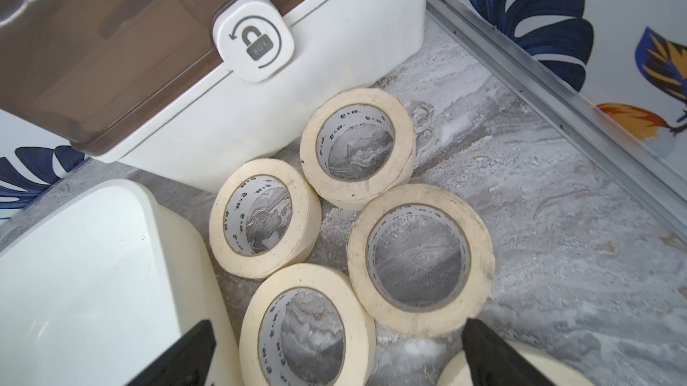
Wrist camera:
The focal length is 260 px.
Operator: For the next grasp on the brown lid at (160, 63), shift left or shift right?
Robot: Left.
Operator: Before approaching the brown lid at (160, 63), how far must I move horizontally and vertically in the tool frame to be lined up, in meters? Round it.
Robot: 0.13 m left, 0.08 m up.
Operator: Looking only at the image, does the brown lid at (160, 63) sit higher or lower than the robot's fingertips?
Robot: Higher.
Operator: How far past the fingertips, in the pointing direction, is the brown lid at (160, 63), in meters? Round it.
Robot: 0.13 m.
